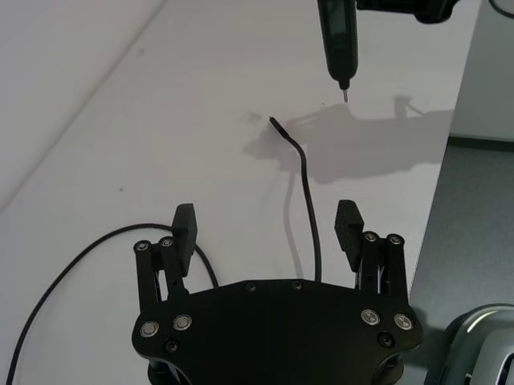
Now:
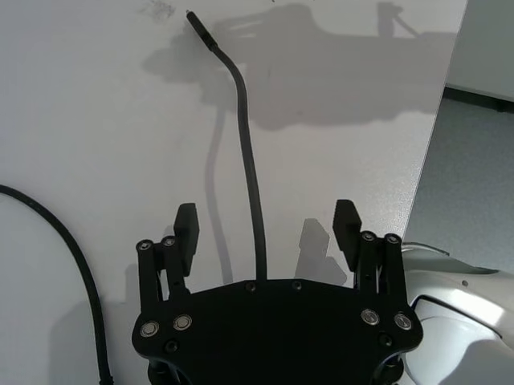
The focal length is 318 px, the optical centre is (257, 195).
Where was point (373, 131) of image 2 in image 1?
[395, 178]
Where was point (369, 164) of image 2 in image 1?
[393, 200]
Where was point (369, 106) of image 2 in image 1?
[391, 163]
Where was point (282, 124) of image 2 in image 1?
[332, 179]
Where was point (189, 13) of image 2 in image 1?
[270, 118]
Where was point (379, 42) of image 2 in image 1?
[396, 122]
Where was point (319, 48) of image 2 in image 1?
[355, 130]
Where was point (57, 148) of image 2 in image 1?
[193, 203]
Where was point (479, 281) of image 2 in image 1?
out of view
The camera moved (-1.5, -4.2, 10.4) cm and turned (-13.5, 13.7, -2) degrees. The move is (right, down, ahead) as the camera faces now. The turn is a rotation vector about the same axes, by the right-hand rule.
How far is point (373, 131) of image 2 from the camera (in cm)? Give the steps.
Same point in image 1: (395, 178)
Lens distortion: small
With the camera's turn undone = (395, 178) rotated by (13.5, -13.7, 2) degrees = (317, 108)
Parallax in x = 317 - 373 = -56 px
Pixels from centre = 317 - 257 = 60 px
Depth = (focal length * move right - pixels from centre * move ahead) / parallax = (318 * (-1.5) - 60 * 10.4) / (-56) = (-477 - 624) / (-56) = -1101 / (-56) = 19.7 cm
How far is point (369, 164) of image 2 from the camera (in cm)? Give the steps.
Same point in image 1: (393, 200)
Lens distortion: small
With the camera's turn undone = (393, 200) rotated by (13.5, -13.7, 2) degrees = (313, 129)
Parallax in x = 313 - 369 = -56 px
Pixels from centre = 313 - 257 = 56 px
Depth = (focal length * move right - pixels from centre * move ahead) / parallax = (318 * (-1.5) - 56 * 10.4) / (-56) = (-477 - 582.4) / (-56) = -1059.4 / (-56) = 18.9 cm
